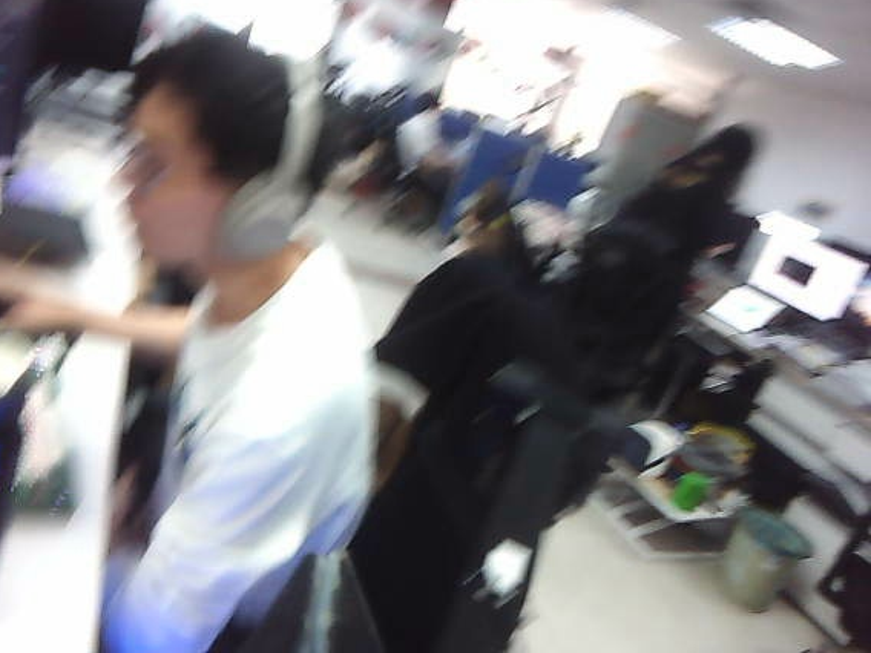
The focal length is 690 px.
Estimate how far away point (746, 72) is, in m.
6.512
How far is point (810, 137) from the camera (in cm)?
633.7
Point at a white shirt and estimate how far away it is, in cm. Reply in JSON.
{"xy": [266, 477], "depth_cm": 74.8}
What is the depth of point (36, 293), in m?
1.122
